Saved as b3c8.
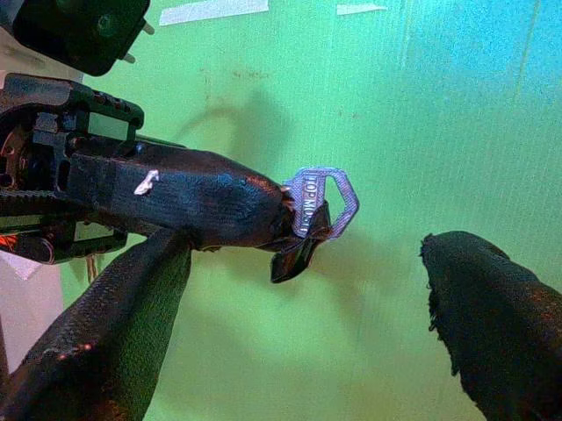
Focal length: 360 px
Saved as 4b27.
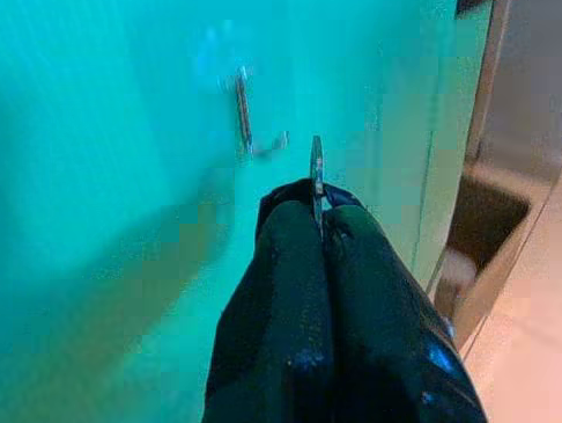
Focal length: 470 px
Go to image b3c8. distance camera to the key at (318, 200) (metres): 0.103
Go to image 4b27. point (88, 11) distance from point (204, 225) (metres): 0.059
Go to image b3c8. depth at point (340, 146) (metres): 0.215
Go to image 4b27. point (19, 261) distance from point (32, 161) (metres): 0.019
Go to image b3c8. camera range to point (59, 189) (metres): 0.113
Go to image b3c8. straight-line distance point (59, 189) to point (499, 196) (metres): 0.187
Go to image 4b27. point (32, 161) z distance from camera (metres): 0.083
